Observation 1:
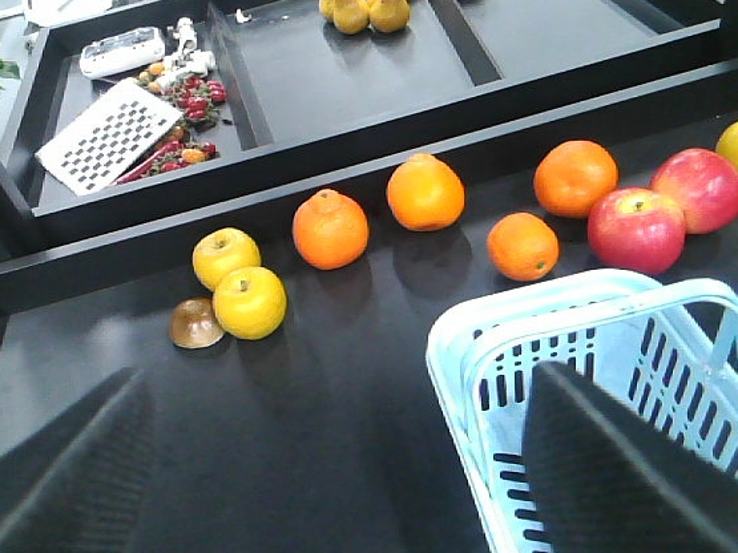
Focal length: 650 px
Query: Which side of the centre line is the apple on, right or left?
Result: right
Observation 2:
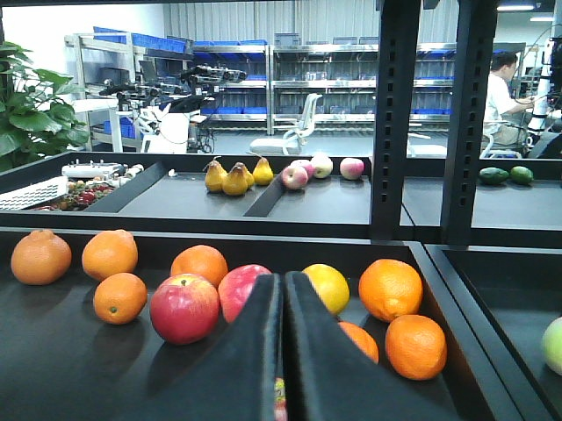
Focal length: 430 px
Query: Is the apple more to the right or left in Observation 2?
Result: left
